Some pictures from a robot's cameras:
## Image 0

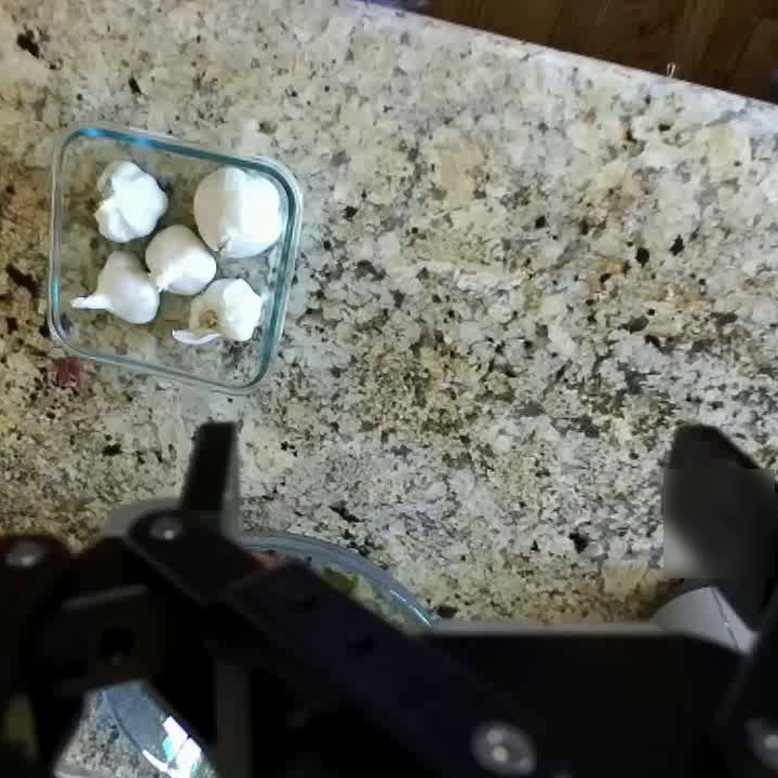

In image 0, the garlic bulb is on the left.
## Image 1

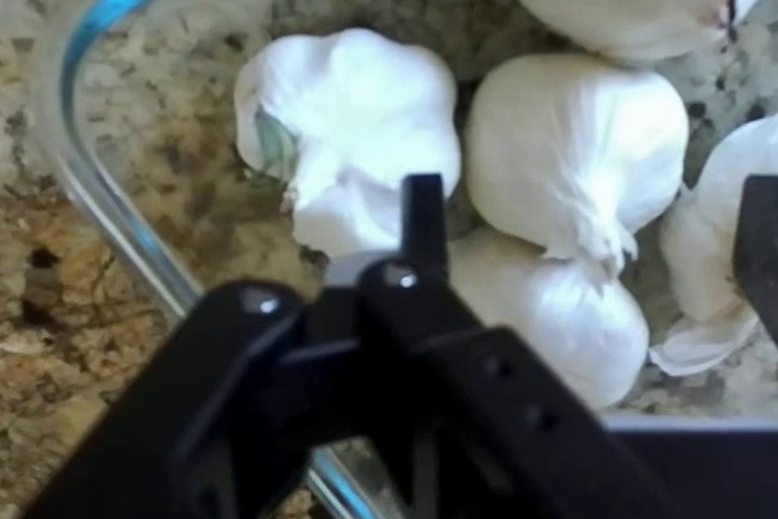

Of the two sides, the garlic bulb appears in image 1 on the right.
